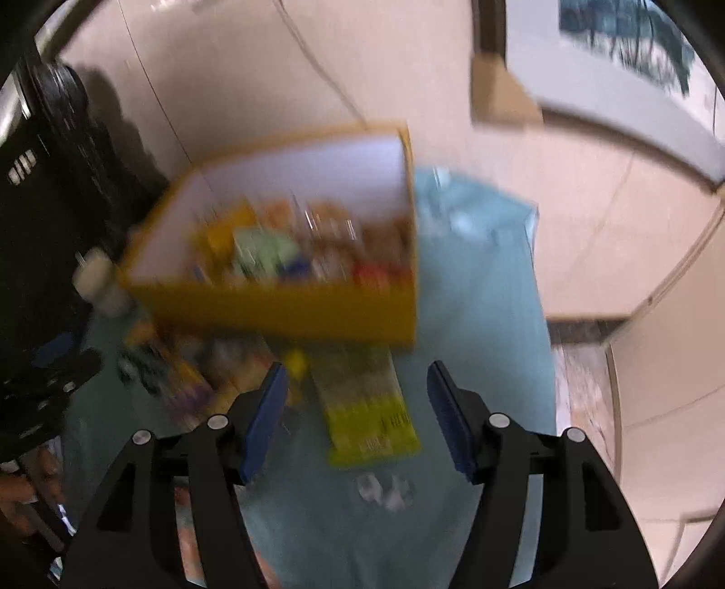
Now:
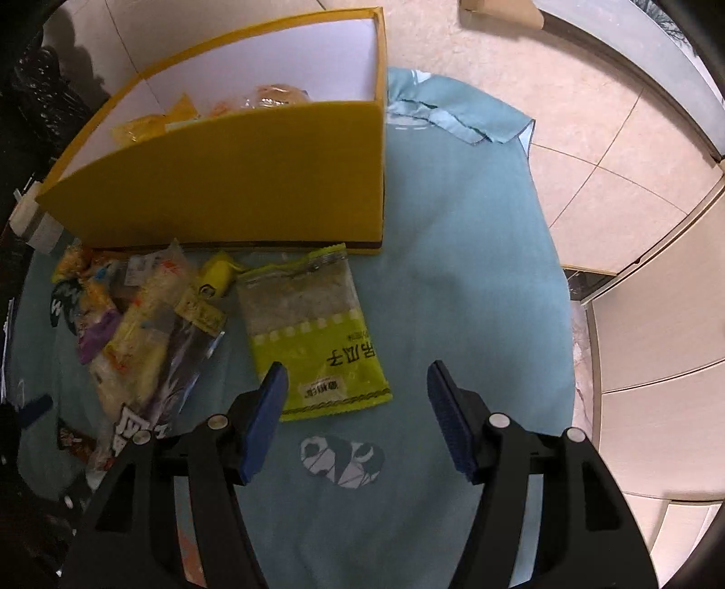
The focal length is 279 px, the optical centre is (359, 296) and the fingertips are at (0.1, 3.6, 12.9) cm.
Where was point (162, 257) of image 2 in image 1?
[249, 349]
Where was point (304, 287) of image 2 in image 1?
[360, 374]
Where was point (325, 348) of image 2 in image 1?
[376, 416]
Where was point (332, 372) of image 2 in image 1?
[381, 432]
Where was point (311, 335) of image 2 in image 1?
[366, 407]
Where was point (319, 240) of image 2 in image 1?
[366, 339]
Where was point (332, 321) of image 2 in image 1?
[381, 397]
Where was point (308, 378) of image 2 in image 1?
[364, 436]
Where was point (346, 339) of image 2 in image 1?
[390, 410]
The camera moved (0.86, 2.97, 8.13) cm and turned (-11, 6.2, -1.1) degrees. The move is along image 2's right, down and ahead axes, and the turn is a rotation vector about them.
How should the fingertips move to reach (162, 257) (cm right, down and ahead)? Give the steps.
Match in image 1: (249, 349)
Lens distortion: too large to triangulate
Depth by eye ≈ 15.7 cm
Right of the camera ≈ -13.6 cm
Down from the camera ≈ -2.7 cm
Offset = (right, down, depth) - fingertips = (-13.6, -2.7, 15.7) - (0.1, 3.6, 12.9) = (-13.7, -6.3, 2.8) cm
Would the fingertips close on that exact spot? no
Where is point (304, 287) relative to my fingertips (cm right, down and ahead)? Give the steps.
Match in image 1: (360, 374)
Lens distortion: too large to triangulate
Depth by eye ≈ 17.0 cm
Right of the camera = (x - centre x) × depth / focal length = (304 - 359) × 17.0 / 279 = -3.4 cm
Down from the camera = (y - centre y) × depth / focal length = (287 - 296) × 17.0 / 279 = -0.5 cm
Offset = (right, down, depth) - fingertips = (-3.4, -0.5, 17.0) - (0.1, 3.6, 12.9) = (-3.5, -4.1, 4.1) cm
Would the fingertips close on that exact spot? no
